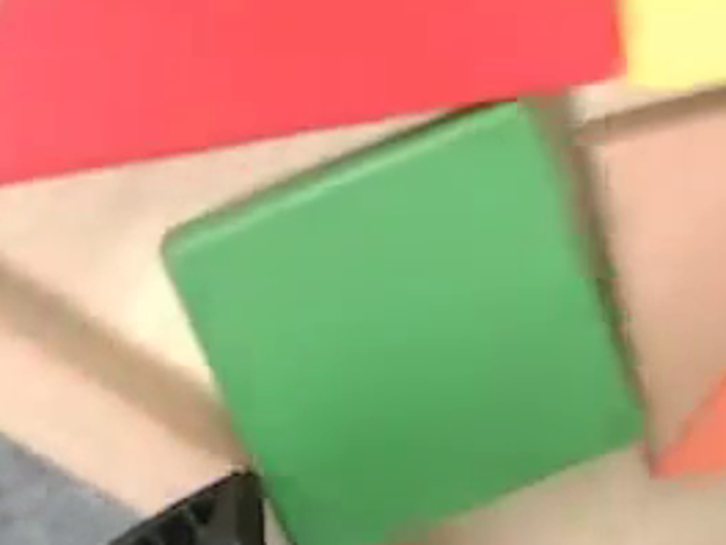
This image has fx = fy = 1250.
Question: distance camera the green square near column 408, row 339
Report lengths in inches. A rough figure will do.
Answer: Estimated at 5 in.

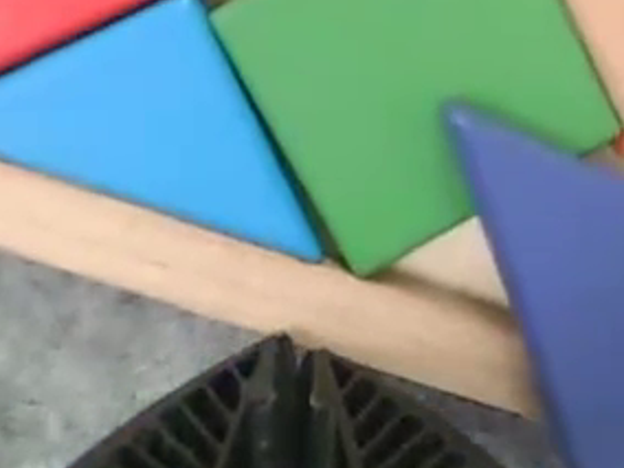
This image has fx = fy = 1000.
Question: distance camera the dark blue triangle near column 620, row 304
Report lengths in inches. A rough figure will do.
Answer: Estimated at 5 in.

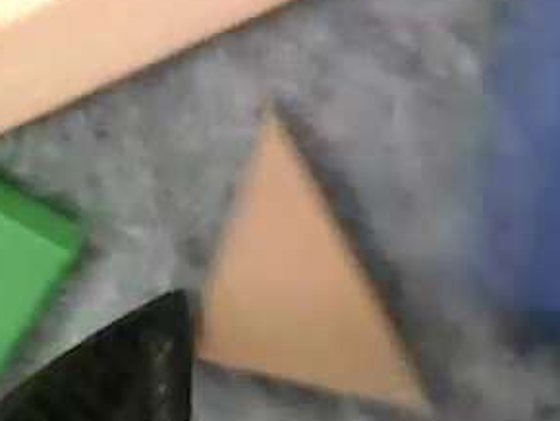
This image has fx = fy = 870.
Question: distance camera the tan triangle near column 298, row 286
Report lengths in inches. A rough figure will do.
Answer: Estimated at 5 in.

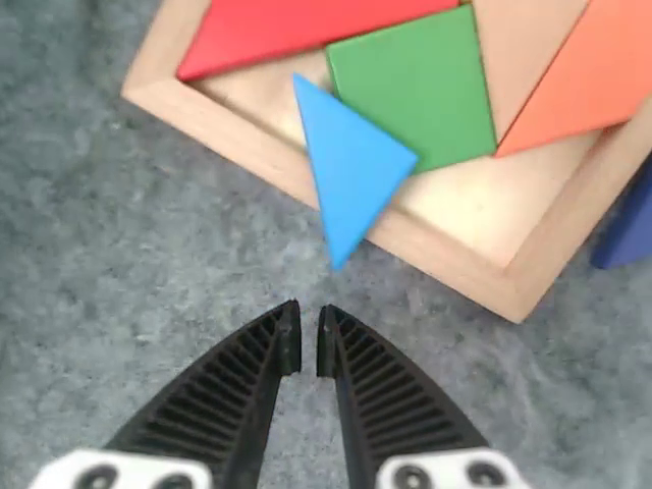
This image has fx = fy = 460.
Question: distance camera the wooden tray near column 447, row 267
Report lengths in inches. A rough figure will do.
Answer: Estimated at 5 in.

